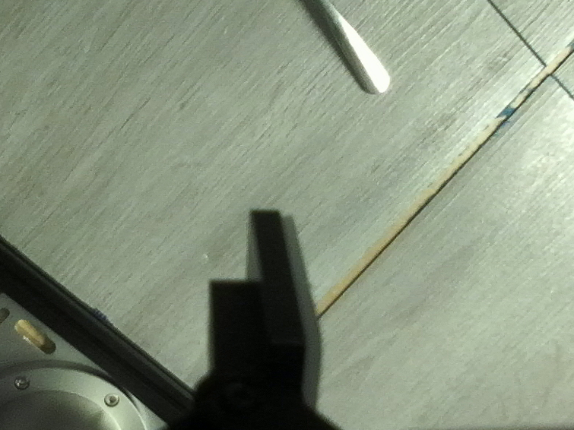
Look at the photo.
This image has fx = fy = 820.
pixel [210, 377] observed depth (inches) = 4.3
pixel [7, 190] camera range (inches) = 17.9
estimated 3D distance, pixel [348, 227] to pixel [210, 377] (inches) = 16.1
